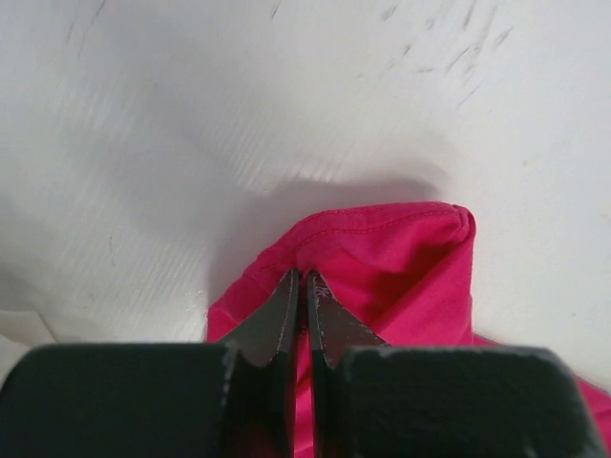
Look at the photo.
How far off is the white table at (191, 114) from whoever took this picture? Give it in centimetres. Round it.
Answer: 15 cm
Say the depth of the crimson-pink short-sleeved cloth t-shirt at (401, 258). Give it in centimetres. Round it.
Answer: 16 cm
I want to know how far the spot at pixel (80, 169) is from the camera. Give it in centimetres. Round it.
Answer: 15 cm
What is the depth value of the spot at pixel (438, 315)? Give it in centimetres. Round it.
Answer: 17 cm
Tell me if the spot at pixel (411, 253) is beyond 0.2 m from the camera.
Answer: no
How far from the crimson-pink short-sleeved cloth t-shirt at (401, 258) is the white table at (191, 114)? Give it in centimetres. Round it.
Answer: 11 cm
